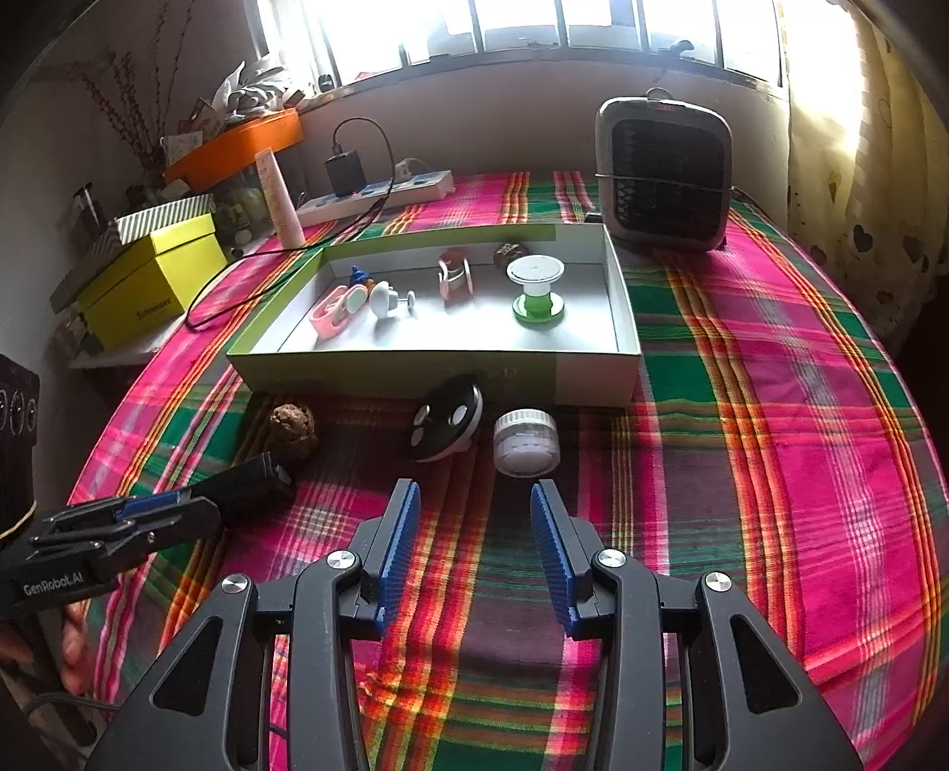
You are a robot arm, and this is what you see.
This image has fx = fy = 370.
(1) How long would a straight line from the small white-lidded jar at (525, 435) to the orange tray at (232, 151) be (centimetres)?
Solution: It comes to 63.5 centimetres.
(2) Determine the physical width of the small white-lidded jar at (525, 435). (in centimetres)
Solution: Maybe 2.6 centimetres.
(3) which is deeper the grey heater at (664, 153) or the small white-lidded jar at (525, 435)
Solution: The grey heater is further away.
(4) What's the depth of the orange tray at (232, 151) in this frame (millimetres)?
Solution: Roughly 394 millimetres from the viewpoint.
